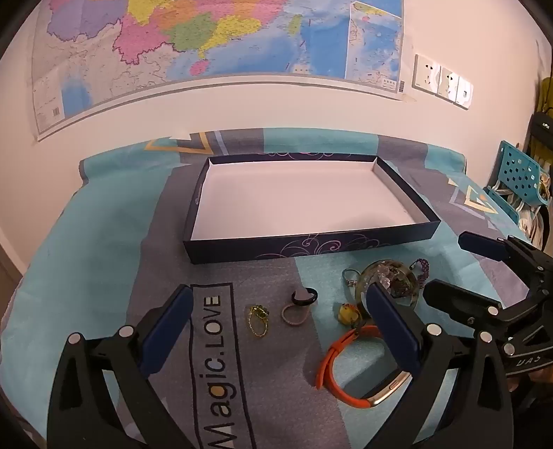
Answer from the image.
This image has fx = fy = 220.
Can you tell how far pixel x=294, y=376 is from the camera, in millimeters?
128 millimeters
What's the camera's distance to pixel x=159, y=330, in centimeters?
6.9 centimeters
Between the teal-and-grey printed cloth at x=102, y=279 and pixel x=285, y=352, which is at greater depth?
the teal-and-grey printed cloth at x=102, y=279
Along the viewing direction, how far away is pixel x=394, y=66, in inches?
12.6 inches
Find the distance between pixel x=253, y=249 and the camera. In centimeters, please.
19.7 centimeters
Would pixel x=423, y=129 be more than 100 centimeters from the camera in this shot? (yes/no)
no
